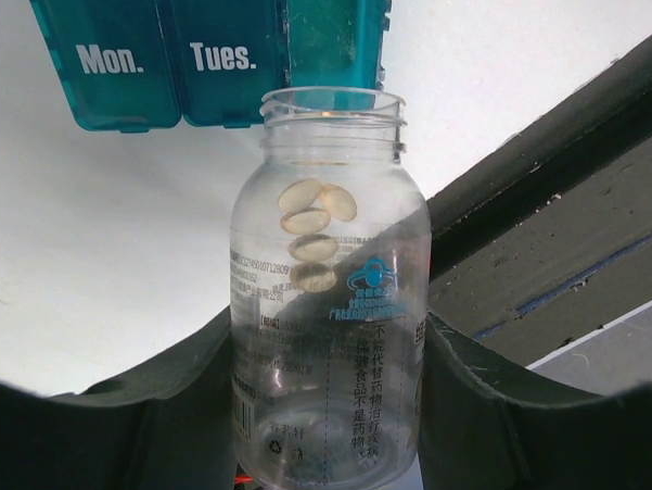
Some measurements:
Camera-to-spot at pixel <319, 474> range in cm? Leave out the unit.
9.4

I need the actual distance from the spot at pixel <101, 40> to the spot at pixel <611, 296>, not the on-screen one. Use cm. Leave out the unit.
27.0

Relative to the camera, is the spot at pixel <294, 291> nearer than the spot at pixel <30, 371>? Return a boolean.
true

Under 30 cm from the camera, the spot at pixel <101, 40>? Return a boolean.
true

